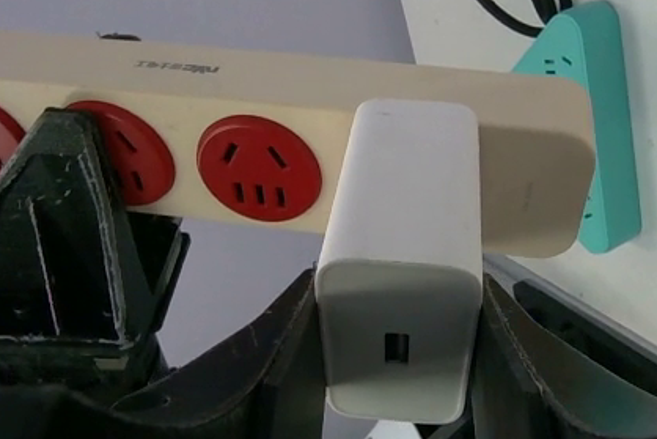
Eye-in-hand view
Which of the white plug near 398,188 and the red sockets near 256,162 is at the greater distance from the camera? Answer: The red sockets.
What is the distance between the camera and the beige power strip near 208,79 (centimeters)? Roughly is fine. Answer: 17 centimeters.
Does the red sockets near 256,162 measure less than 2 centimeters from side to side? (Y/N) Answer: N.
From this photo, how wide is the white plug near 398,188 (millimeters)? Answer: 30 millimeters.
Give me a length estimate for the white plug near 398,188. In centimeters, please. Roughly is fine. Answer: 8 centimeters.
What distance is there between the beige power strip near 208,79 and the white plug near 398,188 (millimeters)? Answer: 71 millimeters.
